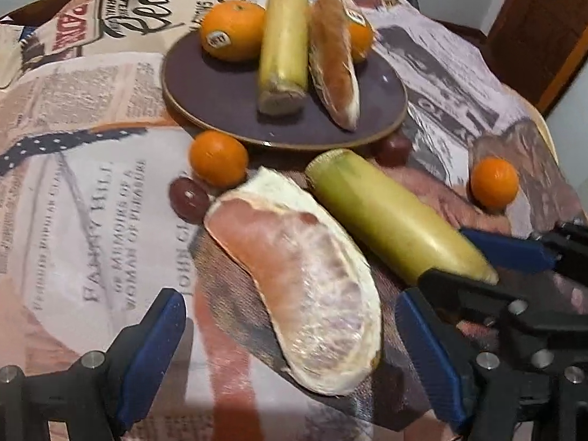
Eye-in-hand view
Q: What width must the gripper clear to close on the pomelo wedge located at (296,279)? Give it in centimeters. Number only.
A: 4.9
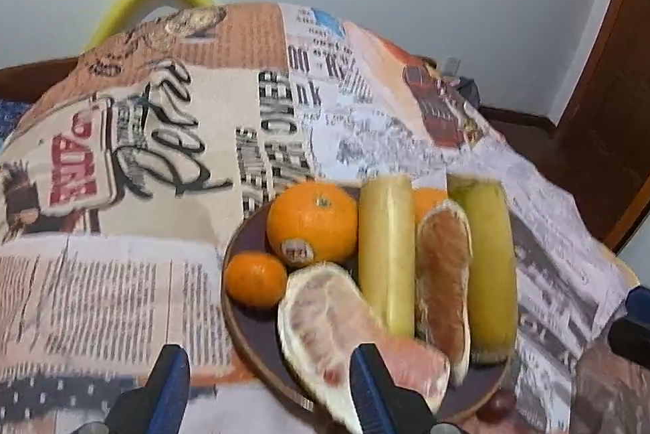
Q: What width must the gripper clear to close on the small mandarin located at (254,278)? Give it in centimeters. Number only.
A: 3.4
